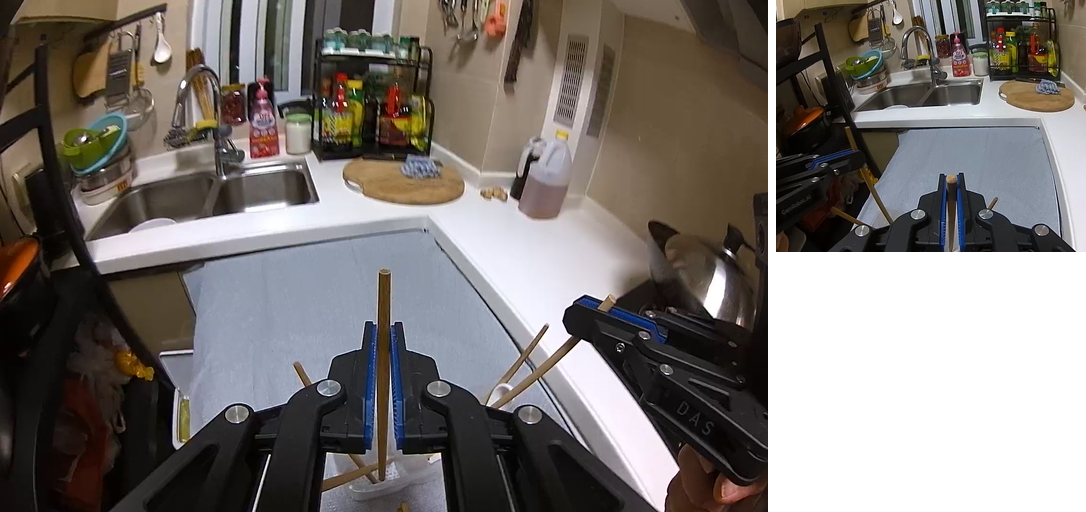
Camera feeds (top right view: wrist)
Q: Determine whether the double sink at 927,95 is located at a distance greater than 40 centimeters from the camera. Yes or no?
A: Yes
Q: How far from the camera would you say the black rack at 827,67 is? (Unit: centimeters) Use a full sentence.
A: The camera sees the black rack at 827,67 at a depth of 65.0 centimeters.
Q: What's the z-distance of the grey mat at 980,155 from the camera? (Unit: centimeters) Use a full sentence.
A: The grey mat at 980,155 is at a depth of 51.8 centimeters.
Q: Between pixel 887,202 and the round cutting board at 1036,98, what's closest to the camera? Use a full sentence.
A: Of pixel 887,202 and the round cutting board at 1036,98, the shallower in depth is pixel 887,202.
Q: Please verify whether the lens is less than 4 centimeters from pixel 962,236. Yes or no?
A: No
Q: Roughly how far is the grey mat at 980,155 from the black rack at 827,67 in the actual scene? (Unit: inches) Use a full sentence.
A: The actual distance between the grey mat at 980,155 and the black rack at 827,67 is close to 27.6 inches.
